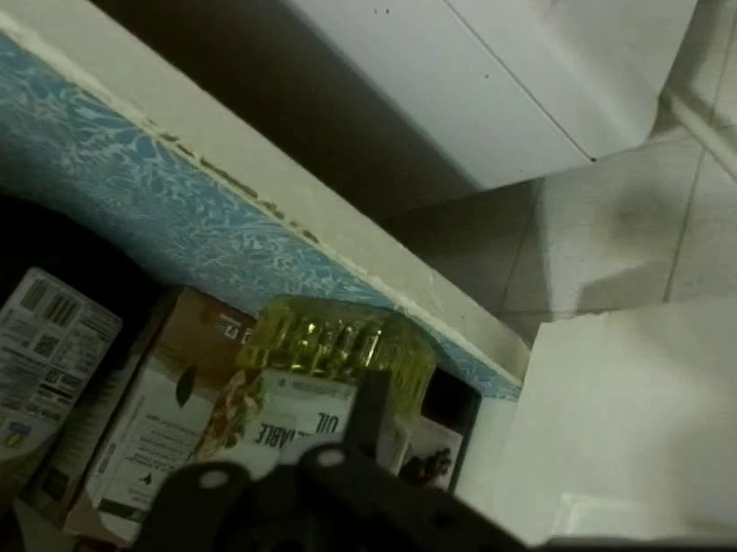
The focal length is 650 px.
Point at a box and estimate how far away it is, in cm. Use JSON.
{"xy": [134, 428], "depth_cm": 32.5}
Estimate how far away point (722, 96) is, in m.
0.356
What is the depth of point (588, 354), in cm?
27.1
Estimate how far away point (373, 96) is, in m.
0.306
